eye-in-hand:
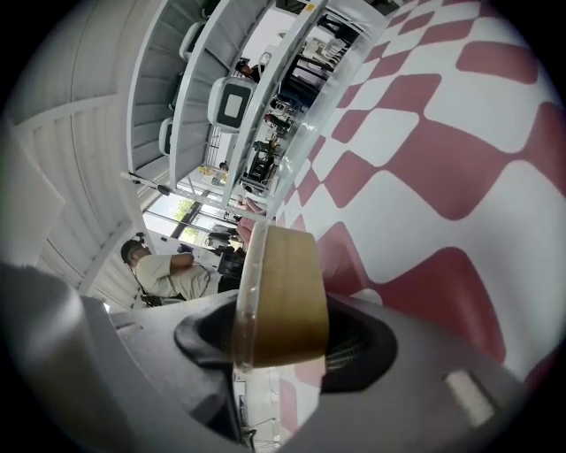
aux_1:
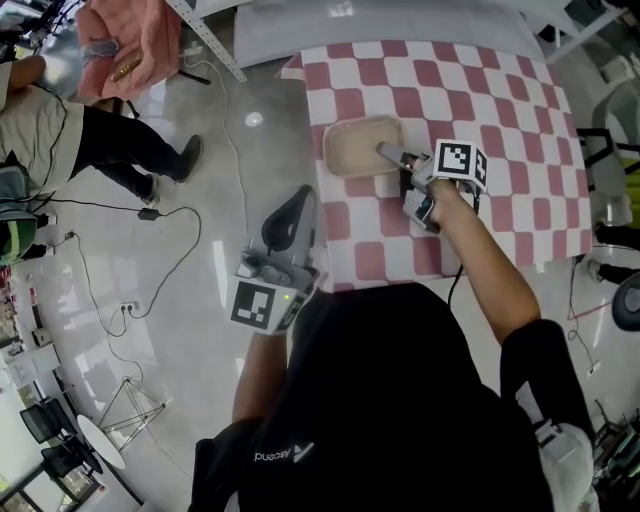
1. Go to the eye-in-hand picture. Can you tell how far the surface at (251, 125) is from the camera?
64.1 cm
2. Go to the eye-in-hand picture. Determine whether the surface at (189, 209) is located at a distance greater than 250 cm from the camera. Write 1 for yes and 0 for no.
1
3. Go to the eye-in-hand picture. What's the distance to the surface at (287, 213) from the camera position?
36.4 cm
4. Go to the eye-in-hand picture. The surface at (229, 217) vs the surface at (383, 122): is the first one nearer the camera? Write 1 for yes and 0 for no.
0
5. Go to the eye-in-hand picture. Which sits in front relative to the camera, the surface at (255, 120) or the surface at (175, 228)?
the surface at (255, 120)
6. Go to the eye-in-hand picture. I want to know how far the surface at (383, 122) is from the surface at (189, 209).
704.8 cm
